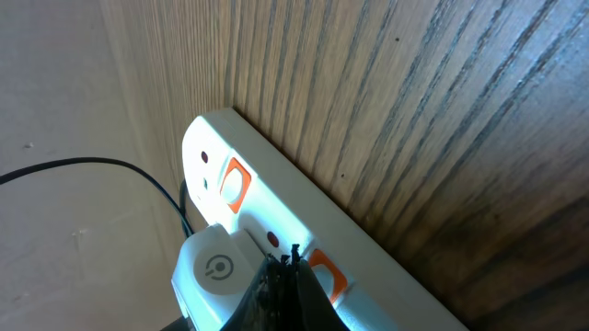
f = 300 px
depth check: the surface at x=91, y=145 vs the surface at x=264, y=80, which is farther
surface at x=91, y=145

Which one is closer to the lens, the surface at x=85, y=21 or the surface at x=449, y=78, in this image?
surface at x=449, y=78

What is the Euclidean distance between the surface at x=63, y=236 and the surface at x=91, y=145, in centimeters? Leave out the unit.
18.3

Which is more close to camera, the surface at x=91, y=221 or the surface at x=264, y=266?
surface at x=264, y=266

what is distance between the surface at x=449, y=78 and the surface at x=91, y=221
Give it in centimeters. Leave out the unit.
56.8

